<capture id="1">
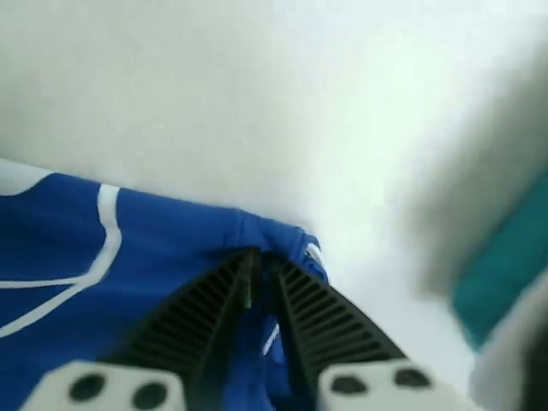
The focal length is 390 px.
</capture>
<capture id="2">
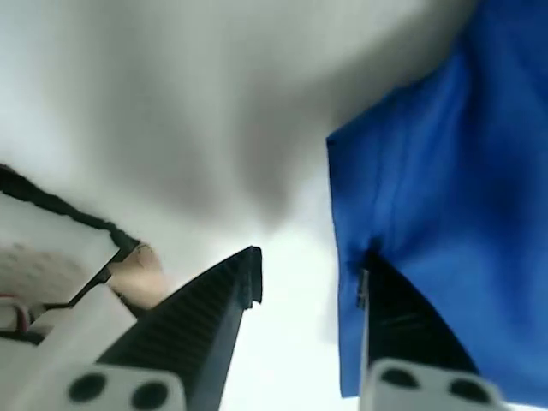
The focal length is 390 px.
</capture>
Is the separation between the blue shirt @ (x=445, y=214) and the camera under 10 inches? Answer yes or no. Yes
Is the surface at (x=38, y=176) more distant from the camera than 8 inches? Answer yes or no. No
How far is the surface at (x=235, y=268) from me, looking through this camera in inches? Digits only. 4.8
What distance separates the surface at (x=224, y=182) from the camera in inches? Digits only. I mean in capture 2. 4.8
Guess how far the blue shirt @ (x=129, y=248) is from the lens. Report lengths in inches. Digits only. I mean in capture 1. 4.9
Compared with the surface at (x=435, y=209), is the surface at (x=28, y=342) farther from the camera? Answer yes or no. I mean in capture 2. Yes
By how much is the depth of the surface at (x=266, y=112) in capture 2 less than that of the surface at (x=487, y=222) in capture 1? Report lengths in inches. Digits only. 0.8
